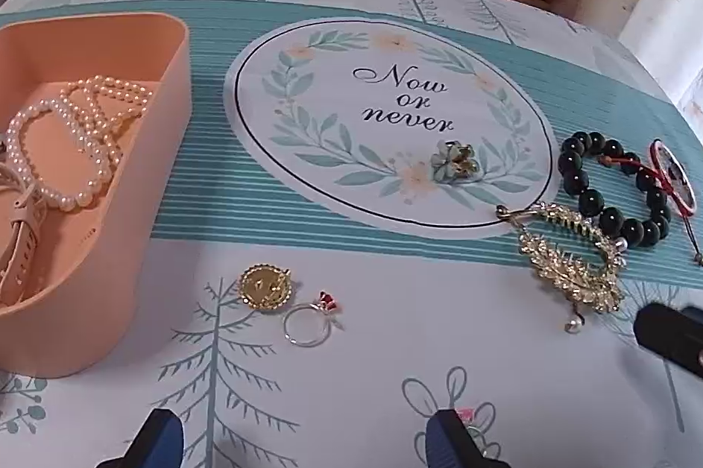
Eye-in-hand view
Input: With an aperture of 3.3 cm, is the gripper wide enough for the gold round pendant?
Output: yes
Input: In the displayed image, does the pink tray at <124, 239> lie down or up relative to the red stone?
Output: up
Input: Taking the gold round pendant as the fixed target, in which direction, right or left, must the pink tray at <124, 239> travel within the frame?
Output: right
Input: Along the horizontal axis of the image, is the gold round pendant left or right of the small flower clip?
Output: left
Input: For the red stone, the stationary target, which direction must the pink tray at <124, 239> be moved horizontally in the image?
Output: right
Input: With respect to the picture, does the red stone head down or up to reach the small flower clip?
Output: up
